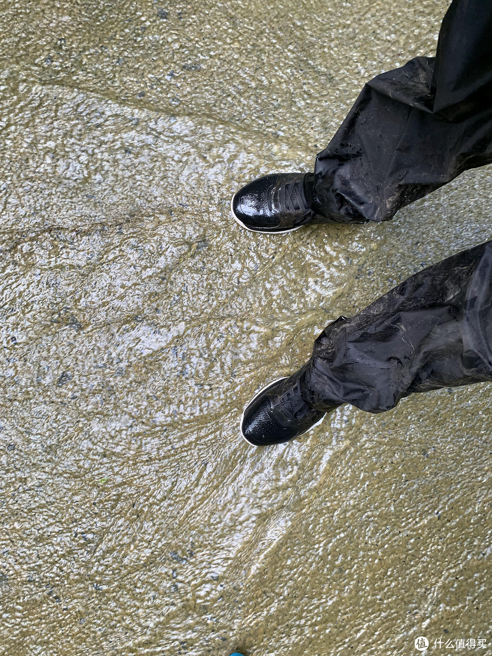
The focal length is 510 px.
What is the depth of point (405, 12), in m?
0.952
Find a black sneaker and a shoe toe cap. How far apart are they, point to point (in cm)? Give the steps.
Black sneaker: at (278, 413), depth ≈ 88.4 cm
Shoe toe cap: at (263, 425), depth ≈ 90.0 cm
Gap in the image plane ≈ 3.4 cm
Depth gap = 90.0 - 88.4 = 1.6 cm
Straight-line distance = √(gap in the image plane² + depth gap²) = √(3.4² + 1.6²) = 3.8 cm
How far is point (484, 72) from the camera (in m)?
0.580
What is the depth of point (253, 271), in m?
0.954
